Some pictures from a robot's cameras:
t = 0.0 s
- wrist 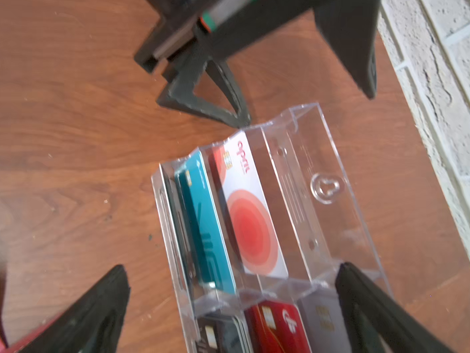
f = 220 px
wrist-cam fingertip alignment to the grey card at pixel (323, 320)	Right 5 cm, down 6 cm.
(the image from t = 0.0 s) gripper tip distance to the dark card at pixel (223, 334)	7 cm.
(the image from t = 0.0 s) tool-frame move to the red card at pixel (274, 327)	Right 3 cm, down 7 cm, forward 2 cm.
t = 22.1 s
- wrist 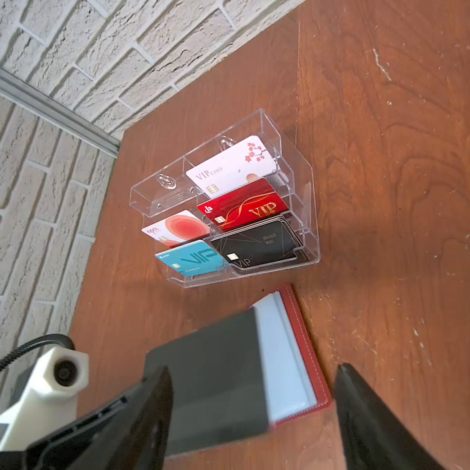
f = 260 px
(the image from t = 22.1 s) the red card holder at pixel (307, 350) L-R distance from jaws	Right 5 cm.
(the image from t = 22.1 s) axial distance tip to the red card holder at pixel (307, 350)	10 cm.
